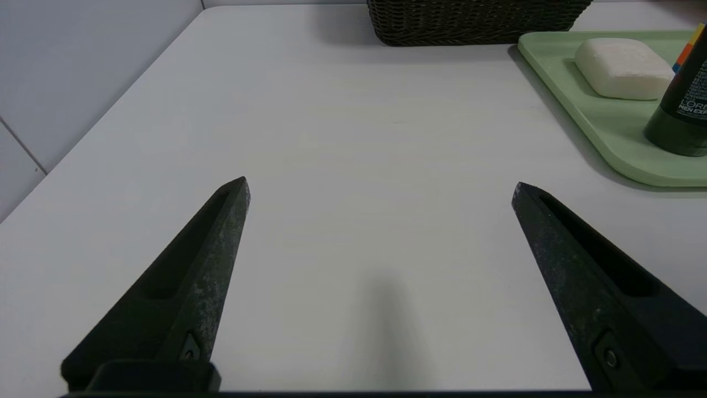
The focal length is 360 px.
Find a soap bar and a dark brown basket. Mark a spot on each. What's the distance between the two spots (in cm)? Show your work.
Soap bar: at (627, 72), depth ~ 31.7 cm
Dark brown basket: at (413, 22), depth ~ 40.6 cm
Offset across the image ~ 19.8 cm
Depth offset = 40.6 - 31.7 = 8.9 cm
Distance = sqrt(offset across the image**2 + depth offset**2) = sqrt(19.8**2 + 8.9**2) = 21.7 cm
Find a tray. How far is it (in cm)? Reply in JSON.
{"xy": [612, 119], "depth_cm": 30.8}
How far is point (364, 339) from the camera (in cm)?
17.7
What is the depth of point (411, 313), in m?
0.186
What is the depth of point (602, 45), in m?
0.355
